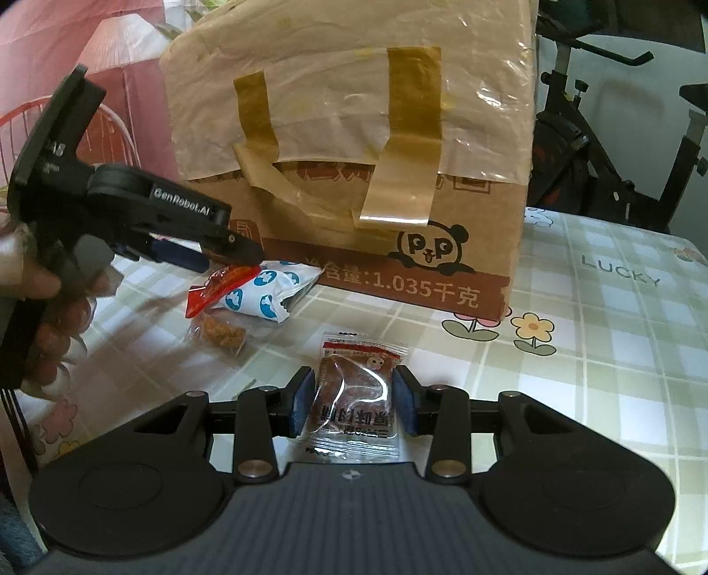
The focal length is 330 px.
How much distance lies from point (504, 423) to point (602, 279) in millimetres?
242

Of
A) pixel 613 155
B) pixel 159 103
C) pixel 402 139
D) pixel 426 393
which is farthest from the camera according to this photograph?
pixel 613 155

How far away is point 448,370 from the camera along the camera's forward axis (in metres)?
0.177

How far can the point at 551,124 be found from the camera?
96.6 centimetres

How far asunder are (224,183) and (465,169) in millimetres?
188

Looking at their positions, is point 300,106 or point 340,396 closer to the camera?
point 340,396

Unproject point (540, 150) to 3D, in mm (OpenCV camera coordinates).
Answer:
(752, -569, 1074)

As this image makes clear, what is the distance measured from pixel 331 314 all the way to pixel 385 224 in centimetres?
10.7

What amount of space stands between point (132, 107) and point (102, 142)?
0.300ft

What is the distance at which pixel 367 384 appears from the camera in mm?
140

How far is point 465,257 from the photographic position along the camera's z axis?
188mm

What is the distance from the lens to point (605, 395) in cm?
13.9

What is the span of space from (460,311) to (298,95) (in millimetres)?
173

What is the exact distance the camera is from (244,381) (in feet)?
0.609

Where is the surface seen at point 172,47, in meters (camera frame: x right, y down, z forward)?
(-0.151, -0.208, 0.190)

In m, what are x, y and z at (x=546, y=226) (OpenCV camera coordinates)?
(0.221, -0.075, 0.324)

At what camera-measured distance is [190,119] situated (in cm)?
22.3

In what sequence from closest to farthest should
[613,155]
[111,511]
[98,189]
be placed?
1. [111,511]
2. [98,189]
3. [613,155]

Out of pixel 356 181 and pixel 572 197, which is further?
pixel 572 197

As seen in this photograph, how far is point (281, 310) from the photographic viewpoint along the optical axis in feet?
0.680

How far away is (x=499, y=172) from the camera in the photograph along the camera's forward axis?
15.1 cm

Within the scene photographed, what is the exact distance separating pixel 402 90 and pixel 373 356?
137 mm
